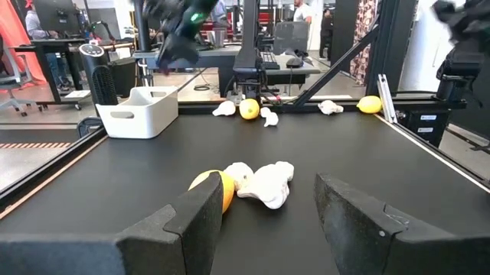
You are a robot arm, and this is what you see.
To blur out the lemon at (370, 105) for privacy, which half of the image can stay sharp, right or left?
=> left
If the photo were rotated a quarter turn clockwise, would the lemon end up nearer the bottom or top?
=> bottom
